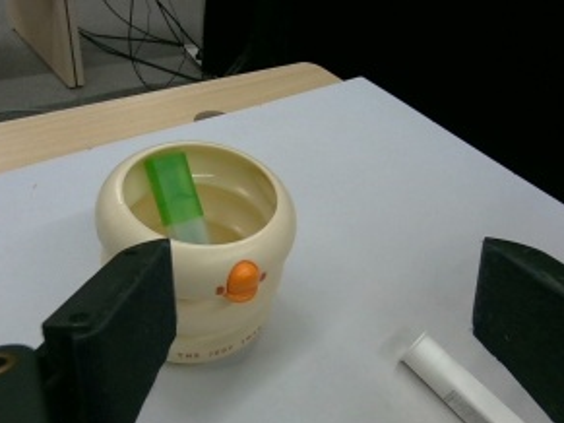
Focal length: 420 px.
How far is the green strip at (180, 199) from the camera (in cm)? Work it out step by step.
Real size ≈ 2.2 cm
Endpoints: (157, 207), (196, 194)
Size in the image = √((196 − 157)² + (207 − 194)²) = 41 px
Distance = focal length × real size ÷ size in the image = 420 × 2.2 ÷ 41 = 22.5 cm
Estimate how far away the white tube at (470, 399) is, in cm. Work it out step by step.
Real size ≈ 2.4 cm
Endpoints: (457, 414), (484, 386)
Size in the image = √((484 − 457)² + (414 − 386)²) = 39 px
Distance = focal length × real size ÷ size in the image = 420 × 2.4 ÷ 39 = 25.8 cm
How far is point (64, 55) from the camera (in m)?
1.542
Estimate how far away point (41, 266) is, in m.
0.273
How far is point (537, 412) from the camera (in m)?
0.281
